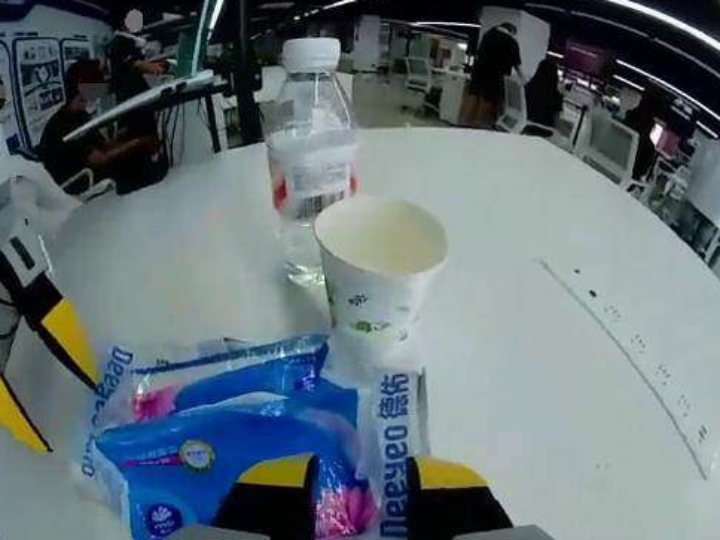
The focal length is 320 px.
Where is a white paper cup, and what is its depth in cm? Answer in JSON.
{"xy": [381, 243], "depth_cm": 16.1}
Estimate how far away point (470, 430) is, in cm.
16.8
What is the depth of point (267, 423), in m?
0.137
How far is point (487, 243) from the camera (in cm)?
29.6
